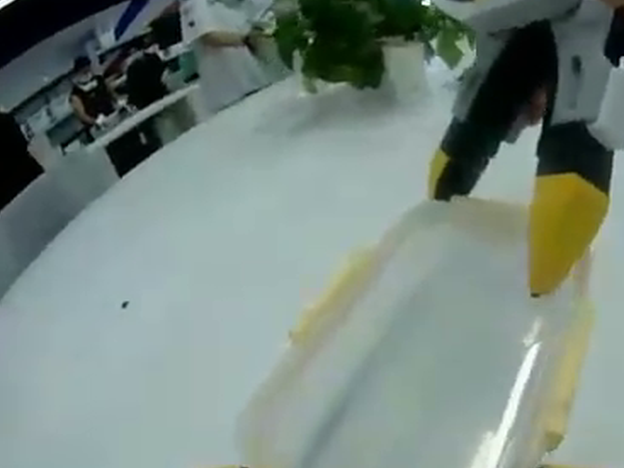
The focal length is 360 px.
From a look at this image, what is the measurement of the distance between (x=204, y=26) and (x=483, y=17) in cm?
148.2

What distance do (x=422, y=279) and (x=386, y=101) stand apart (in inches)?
20.93

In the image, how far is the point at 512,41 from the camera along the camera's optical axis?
15.3cm

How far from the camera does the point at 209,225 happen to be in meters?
0.44

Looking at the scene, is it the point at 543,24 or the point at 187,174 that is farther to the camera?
the point at 187,174

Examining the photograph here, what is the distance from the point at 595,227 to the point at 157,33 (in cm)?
495.7

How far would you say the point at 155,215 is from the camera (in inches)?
21.24

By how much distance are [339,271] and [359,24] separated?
0.45 m

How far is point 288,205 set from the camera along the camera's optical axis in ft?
1.34

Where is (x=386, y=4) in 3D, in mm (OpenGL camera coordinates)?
(98, 395, -514)

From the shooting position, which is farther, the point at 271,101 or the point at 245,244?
the point at 271,101

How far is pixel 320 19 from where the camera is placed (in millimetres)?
540

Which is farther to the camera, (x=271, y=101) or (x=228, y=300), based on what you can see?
(x=271, y=101)

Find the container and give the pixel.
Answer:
(415, 387)

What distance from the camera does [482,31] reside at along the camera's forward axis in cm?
16.3

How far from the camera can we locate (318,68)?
65.6cm

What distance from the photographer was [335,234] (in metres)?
0.33

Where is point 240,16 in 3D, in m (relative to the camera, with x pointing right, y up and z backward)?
(-0.326, 0.865, -1.228)
